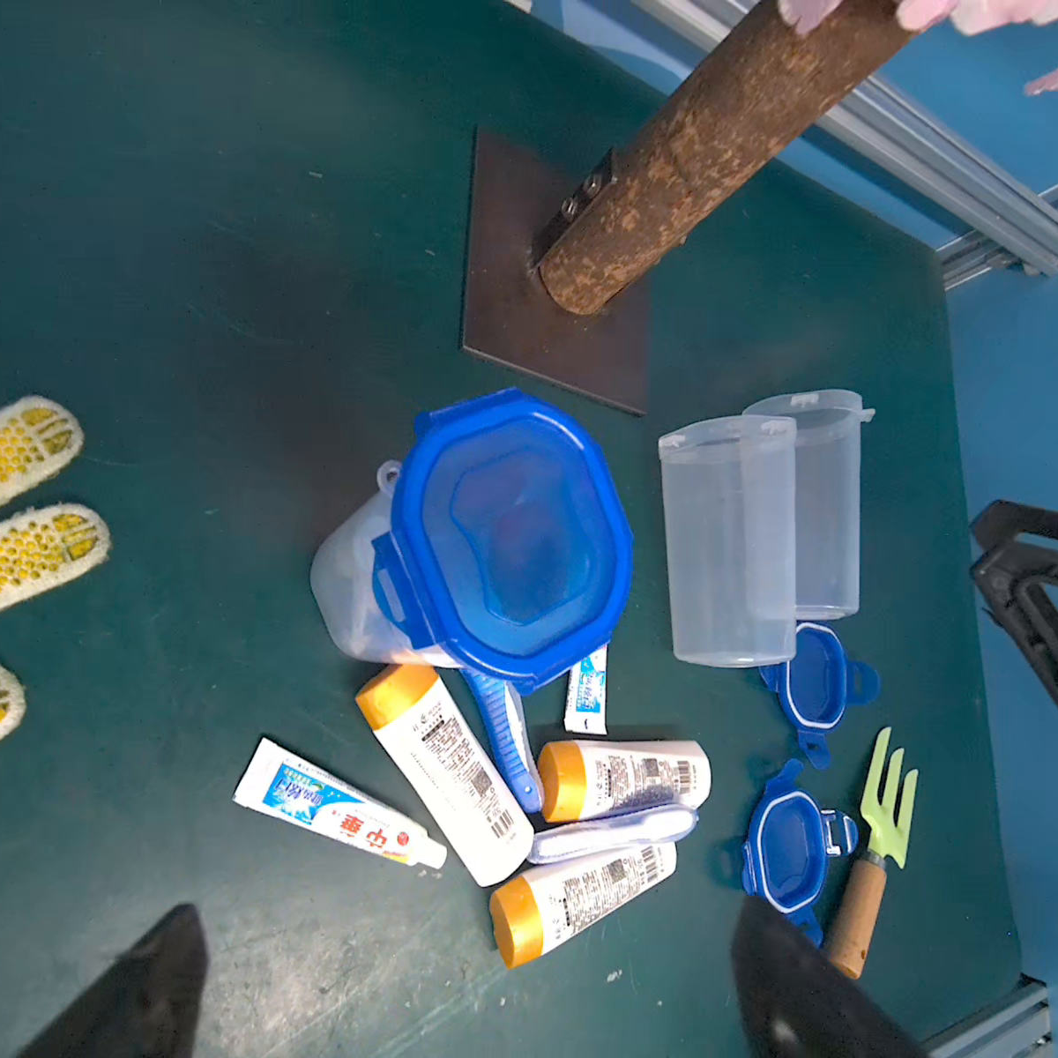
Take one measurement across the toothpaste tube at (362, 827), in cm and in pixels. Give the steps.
Actual size ≈ 10.7 cm
Edges: (247, 768), (441, 867)
Size in the image = √((441 - 247)² + (867 - 768)²) = 218 px
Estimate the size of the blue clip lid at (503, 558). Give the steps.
Actual size ≈ 8.3 cm
Edges: (466, 666), (556, 409)
Size in the image = √((556 - 466)² + (666 - 409)²) = 272 px
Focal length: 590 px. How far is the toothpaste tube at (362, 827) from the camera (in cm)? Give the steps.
Distance from the camera = focal length × actual size / size in the image = 590 × 10.7 / 218 = 29.0 cm
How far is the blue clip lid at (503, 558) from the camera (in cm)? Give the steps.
Distance from the camera = focal length × actual size / size in the image = 590 × 8.3 / 272 = 18.0 cm
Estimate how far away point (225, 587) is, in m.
0.276
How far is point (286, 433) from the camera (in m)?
0.295
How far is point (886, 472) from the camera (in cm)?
54.7
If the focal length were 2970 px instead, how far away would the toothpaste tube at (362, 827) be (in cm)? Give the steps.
Distance from the camera = focal length × actual size / size in the image = 2970 × 10.7 / 218 = 145.8 cm
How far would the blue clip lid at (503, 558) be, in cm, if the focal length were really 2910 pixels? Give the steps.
Distance from the camera = focal length × actual size / size in the image = 2910 × 8.3 / 272 = 88.8 cm
